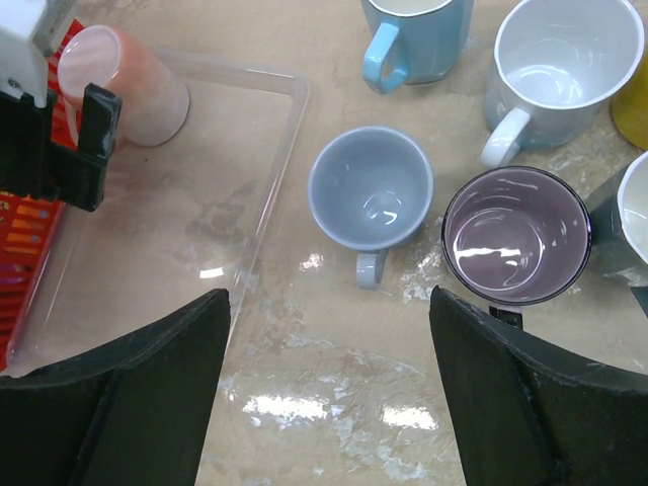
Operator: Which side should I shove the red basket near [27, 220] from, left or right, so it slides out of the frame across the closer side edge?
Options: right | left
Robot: right
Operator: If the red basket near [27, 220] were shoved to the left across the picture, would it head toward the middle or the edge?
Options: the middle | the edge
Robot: the edge
